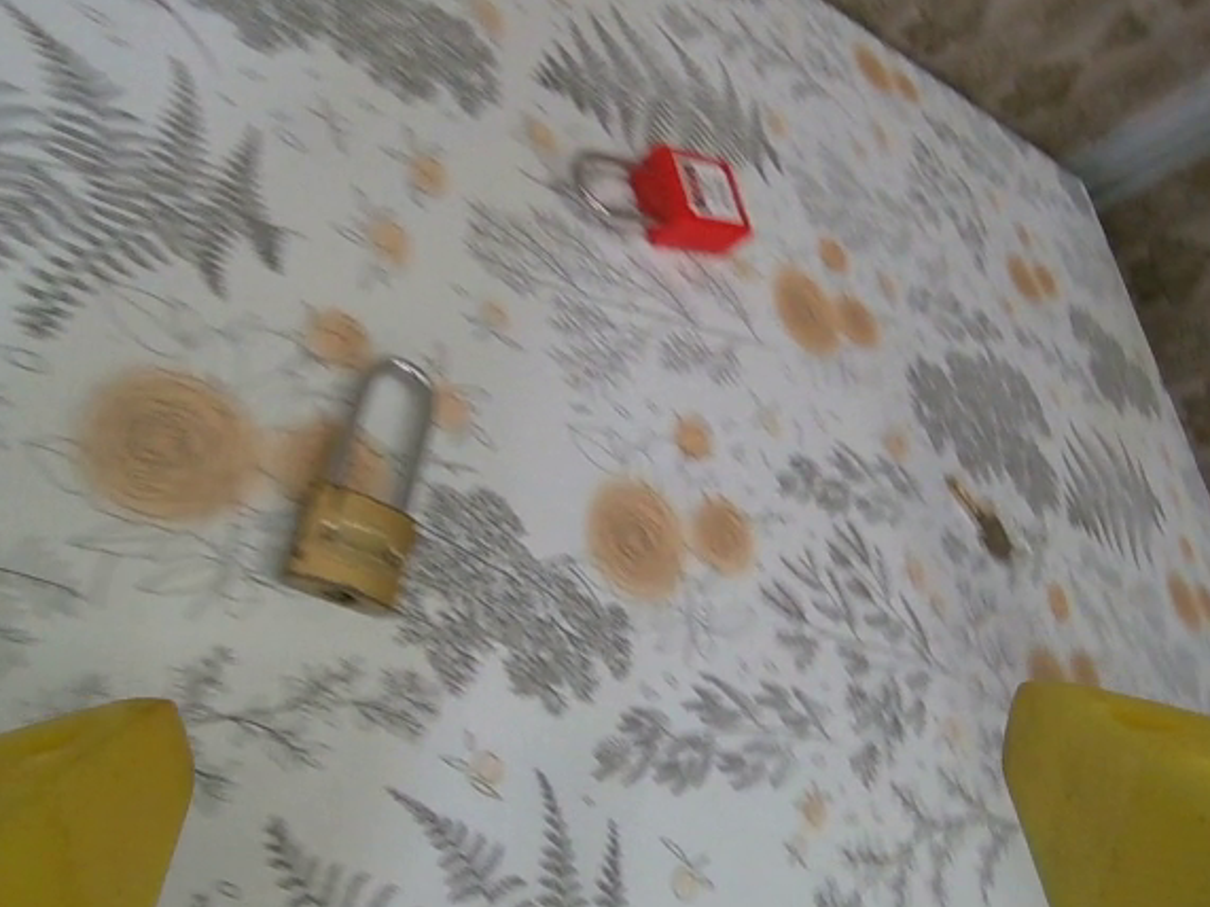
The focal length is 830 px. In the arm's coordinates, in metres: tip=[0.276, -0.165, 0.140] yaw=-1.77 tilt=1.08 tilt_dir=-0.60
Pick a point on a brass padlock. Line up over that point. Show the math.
Brass padlock: pixel (357, 513)
Where the gripper would land: (255, 802)
Offset right in the picture ≈ 0.010 m
Offset up in the picture ≈ 0.067 m
Picture right, in the arm's axes = (cos(yaw), sin(yaw)) = (cos(-1.77), sin(-1.77)) = (-0.198, -0.980)
Picture up, in the arm's axes = (-sin(yaw), cos(yaw)) = (0.980, -0.198)
Move = offset right × picture right + offset up × picture up = 0.010 × (-0.198, -0.980) + 0.067 × (0.980, -0.198) = (0.064, -0.023) m
Target = tip + move = (0.276, -0.165) + (0.064, -0.023) = (0.340, -0.188) m
Length of the move = √(0.064² + (-0.023)²) = 0.068 m
Lined up before the move (within 0.02 m)? 0.068 ≥ 0.02, so no
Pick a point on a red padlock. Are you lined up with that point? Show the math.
Red padlock: pixel (691, 200)
Where the gripper would land: (255, 802)
Offset right in the picture ≈ 0.127 m
Offset up in the picture ≈ 0.228 m
Picture right, in the arm's axes = (cos(yaw), sin(yaw)) = (cos(-1.77), sin(-1.77)) = (-0.198, -0.980)
Picture up, in the arm's axes = (-sin(yaw), cos(yaw)) = (0.980, -0.198)
Move = offset right × picture right + offset up × picture up = 0.127 × (-0.198, -0.980) + 0.228 × (0.980, -0.198) = (0.198, -0.170) m
Target = tip + move = (0.276, -0.165) + (0.198, -0.170) = (0.474, -0.335) m
Length of the move = √(0.198² + (-0.170)²) = 0.261 m
Lined up (within 0.02 m)? 0.261 ≥ 0.02, so no
